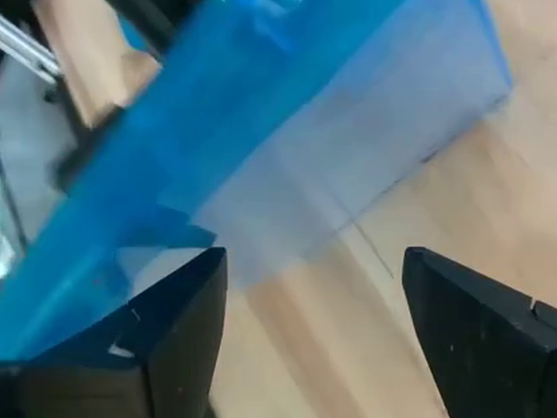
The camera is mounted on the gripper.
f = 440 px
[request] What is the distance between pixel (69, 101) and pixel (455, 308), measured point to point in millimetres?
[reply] Roughly 415mm.
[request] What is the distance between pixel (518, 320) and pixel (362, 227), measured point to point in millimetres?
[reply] Roughly 153mm.
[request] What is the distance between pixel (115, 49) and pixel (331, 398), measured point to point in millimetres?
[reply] Roughly 316mm.
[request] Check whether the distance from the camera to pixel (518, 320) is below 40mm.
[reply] No.
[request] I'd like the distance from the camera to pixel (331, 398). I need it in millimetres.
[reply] Roughly 231mm.
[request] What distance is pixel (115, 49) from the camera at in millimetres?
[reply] Roughly 367mm.
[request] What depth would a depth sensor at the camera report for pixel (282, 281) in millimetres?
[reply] Roughly 253mm.
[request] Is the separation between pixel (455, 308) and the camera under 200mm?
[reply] Yes.
